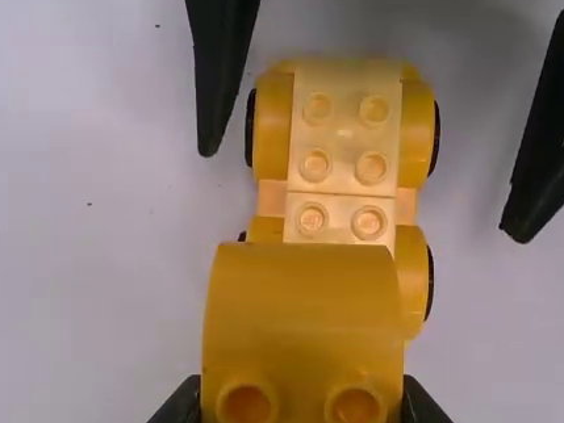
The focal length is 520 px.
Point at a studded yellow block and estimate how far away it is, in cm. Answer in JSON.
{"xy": [303, 342], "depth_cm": 8.2}
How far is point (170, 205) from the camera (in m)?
0.19
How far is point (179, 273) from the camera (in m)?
0.18
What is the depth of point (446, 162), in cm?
18.8
